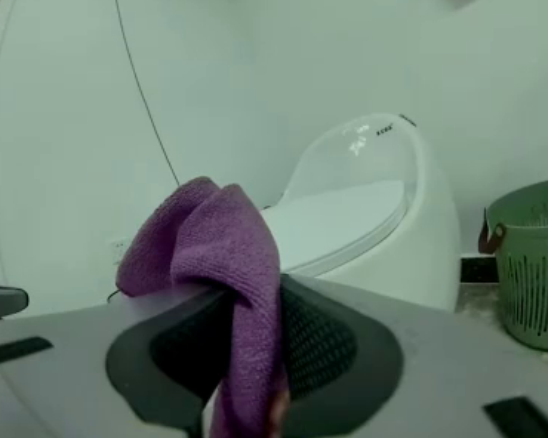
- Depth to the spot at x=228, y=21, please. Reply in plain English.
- Depth: 1.074m.
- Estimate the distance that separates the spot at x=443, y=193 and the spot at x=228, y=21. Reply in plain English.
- approx 1.551m
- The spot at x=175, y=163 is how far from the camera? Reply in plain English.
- Estimated at 0.942m.
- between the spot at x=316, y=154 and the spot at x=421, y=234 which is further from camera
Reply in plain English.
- I'd go with the spot at x=316, y=154.
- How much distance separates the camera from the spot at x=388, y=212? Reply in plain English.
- It's roughly 0.310m from the lens.
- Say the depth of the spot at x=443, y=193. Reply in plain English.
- 0.392m, roughly.
